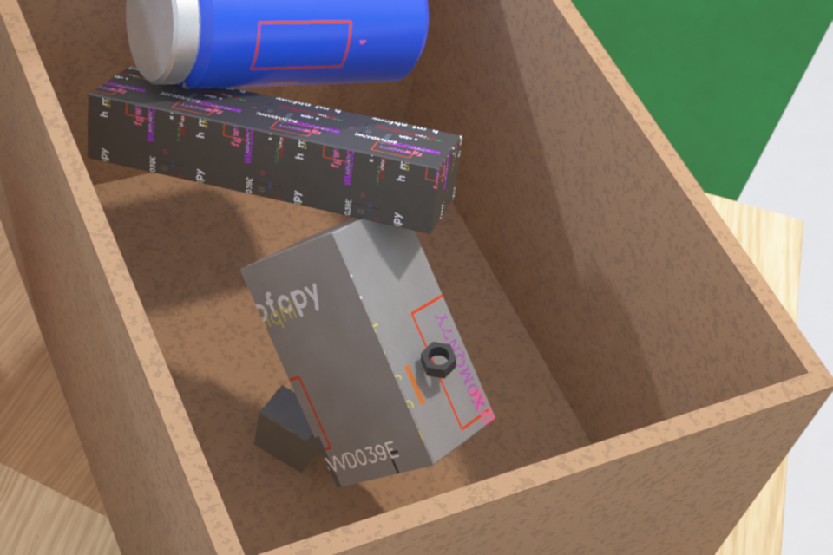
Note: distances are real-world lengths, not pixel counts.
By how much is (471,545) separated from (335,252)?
0.172 meters

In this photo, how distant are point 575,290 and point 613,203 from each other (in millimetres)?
81

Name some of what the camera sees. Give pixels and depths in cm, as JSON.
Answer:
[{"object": "nut", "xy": [440, 351], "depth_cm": 75.1}, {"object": "block", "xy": [285, 431], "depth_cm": 82.6}]

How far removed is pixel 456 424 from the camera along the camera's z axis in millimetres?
760

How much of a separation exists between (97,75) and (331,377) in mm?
257

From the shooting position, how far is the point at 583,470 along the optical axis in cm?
62.7

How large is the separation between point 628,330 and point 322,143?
0.213 m

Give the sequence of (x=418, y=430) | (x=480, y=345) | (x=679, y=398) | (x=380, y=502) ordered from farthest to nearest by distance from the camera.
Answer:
(x=480, y=345)
(x=380, y=502)
(x=679, y=398)
(x=418, y=430)

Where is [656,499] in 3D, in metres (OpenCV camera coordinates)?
(0.115, 0.106, 0.697)

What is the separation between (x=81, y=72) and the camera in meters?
0.869

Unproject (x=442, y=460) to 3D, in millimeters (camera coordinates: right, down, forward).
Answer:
(16, 109, 872)

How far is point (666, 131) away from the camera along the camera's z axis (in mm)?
1312

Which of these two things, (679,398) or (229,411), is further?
(229,411)

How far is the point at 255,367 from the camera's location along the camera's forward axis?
2.918 feet

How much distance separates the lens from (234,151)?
750mm

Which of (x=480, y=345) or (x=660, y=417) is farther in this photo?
(x=480, y=345)

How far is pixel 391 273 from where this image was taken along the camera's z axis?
0.752 m

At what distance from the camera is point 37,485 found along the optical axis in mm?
821
